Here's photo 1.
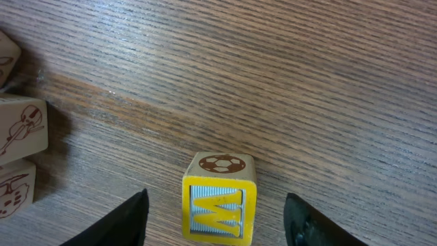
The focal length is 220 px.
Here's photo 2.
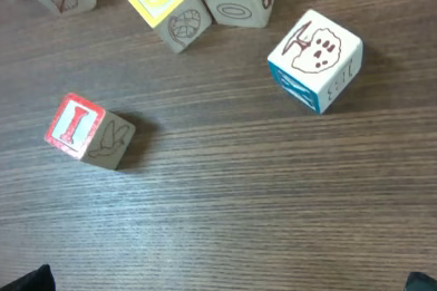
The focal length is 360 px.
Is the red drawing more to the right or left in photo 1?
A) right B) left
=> B
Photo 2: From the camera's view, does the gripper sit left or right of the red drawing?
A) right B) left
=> B
